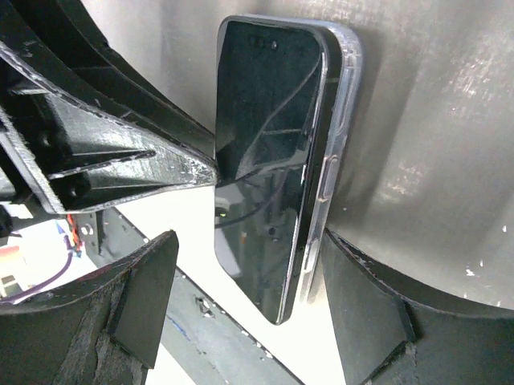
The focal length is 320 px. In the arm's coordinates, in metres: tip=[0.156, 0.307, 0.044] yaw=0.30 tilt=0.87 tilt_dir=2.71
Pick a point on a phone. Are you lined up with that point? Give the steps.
Phone: at (286, 90)
Spot straight below the gripper: (259, 232)
Offset right in the image ≈ 0.015 m
Offset up in the image ≈ 0.066 m
Image right, in the arm's axes = (cos(yaw), sin(yaw)) = (cos(0.30), sin(0.30)) = (0.955, 0.296)
Image up, in the arm's axes = (-sin(yaw), cos(yaw)) = (-0.296, 0.955)
Move = offset right × image right + offset up × image up = 0.015 × (0.955, 0.296) + 0.066 × (-0.296, 0.955) = (-0.005, 0.067) m
Goal = tip + move = (0.156, 0.307) + (-0.005, 0.067) = (0.151, 0.374) m
Distance to move = √((-0.005)² + 0.067²) = 0.067 m
Lined up (within 0.02 m)? 0.067 ≥ 0.02, so no
